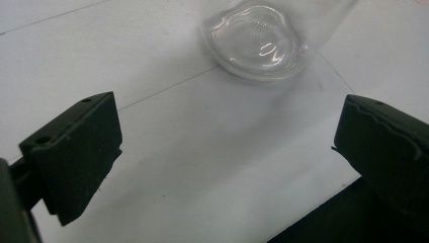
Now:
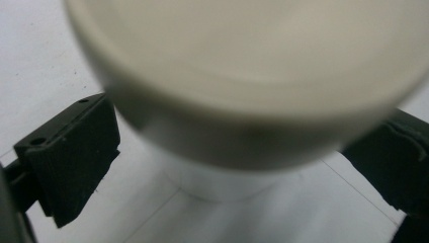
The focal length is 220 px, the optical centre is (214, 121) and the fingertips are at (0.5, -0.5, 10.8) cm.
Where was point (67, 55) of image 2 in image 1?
out of view
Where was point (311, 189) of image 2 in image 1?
[327, 99]
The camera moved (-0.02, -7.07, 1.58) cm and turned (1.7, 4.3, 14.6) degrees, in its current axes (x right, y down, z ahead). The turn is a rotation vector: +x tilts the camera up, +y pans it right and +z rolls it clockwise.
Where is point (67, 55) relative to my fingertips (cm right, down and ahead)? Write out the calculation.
In image 1: out of view, so can't triangulate
Depth ≈ 17.5 cm
Right of the camera = (x − centre x) × depth / focal length = (67 − 214) × 17.5 / 220 = -11.7 cm
Down from the camera = (y − centre y) × depth / focal length = (55 − 121) × 17.5 / 220 = -5.2 cm
Offset = (right, down, depth) − fingertips = (-11.7, -5.2, 17.5) − (0.5, -0.5, 10.8) = (-12.2, -4.7, 6.7) cm
Between the fingers? no
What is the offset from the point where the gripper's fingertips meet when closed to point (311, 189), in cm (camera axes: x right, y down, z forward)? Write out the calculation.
In image 1: (327, 99)
Lens distortion: small
Without the rotation = (327, 99) rotated by (-1.7, -4.3, -14.6) degrees = (299, 81)
Parallax in y = 81 − 189 = -108 px
Pixels from centre = 81 − 121 = -40 px
Depth = (focal length × move down − pixels from centre × move ahead) / parallax = (220 × (-7.07) − (-40) × 1.58) / (-108) = (-1555.4 − (-63.2)) / (-108) = -1492.2 / (-108) = 13.8 cm
Right of the camera = (x − centre x) × depth / focal length = (311 − 214) × 13.8 / 220 = 6.1 cm
Down from the camera = (y − centre y) × depth / focal length = (189 − 121) × 13.8 / 220 = 4.3 cm
Offset = (right, down, depth) − fingertips = (6.1, 4.3, 13.8) − (0.5, -0.5, 10.8) = (5.6, 4.8, 3.0) cm
Between the fingers? no
